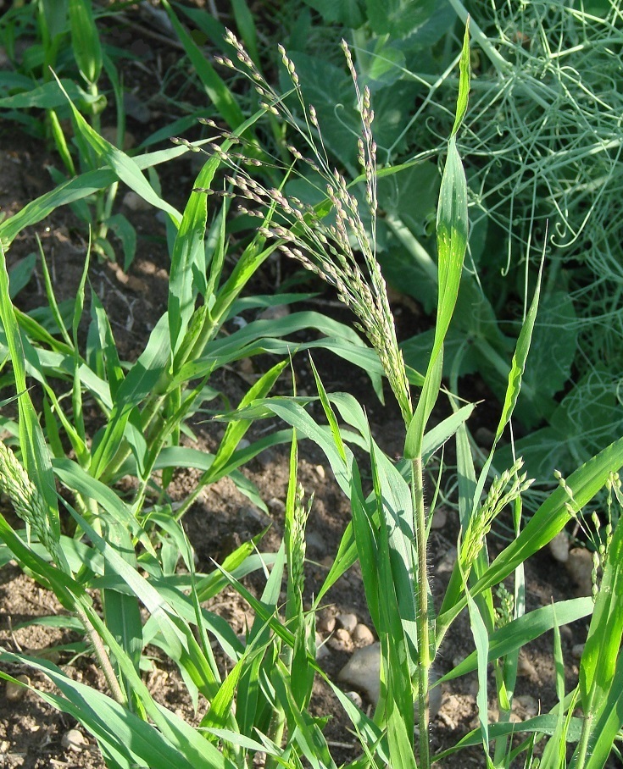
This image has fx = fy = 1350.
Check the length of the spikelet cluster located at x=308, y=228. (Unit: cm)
19.7 cm
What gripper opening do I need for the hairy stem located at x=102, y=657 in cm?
0.6 cm
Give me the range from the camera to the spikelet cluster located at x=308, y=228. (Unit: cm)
63.4 cm
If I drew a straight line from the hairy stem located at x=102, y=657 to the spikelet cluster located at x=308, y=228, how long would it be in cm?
26.6 cm
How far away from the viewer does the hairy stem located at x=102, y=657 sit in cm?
73.1 cm
